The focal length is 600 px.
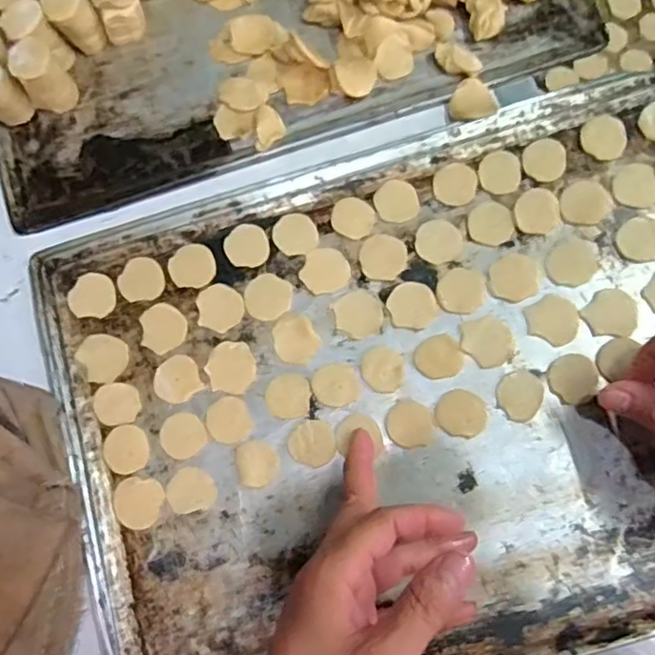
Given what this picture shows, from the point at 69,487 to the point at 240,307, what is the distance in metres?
0.159

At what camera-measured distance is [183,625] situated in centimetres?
34.3

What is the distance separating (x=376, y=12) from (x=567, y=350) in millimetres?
277

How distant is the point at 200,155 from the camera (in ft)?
1.515

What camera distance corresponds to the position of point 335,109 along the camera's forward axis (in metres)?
0.467

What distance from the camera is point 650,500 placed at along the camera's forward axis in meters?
0.358

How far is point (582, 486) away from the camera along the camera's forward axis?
1.191ft

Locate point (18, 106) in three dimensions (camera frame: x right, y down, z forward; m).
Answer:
(-0.225, -0.158, 0.459)

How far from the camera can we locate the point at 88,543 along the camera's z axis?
0.364 metres

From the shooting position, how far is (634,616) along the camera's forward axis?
33.4 cm

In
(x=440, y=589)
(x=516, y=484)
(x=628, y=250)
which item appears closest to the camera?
(x=440, y=589)

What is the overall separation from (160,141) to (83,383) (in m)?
0.191

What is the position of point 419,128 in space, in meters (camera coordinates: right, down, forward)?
(0.064, -0.139, 0.452)

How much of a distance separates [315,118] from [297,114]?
0.044 feet

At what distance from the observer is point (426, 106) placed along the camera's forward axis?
1.506 ft

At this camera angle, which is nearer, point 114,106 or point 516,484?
point 516,484

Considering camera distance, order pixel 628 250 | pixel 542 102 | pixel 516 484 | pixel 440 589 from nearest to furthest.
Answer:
pixel 440 589 → pixel 516 484 → pixel 628 250 → pixel 542 102

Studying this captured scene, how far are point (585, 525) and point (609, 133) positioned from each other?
0.263 meters

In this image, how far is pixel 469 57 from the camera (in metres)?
0.463

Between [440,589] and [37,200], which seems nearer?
[440,589]

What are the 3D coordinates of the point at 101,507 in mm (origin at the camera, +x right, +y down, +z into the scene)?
(-143, 114, 367)

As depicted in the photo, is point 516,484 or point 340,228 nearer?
point 516,484

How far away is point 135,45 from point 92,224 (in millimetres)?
151
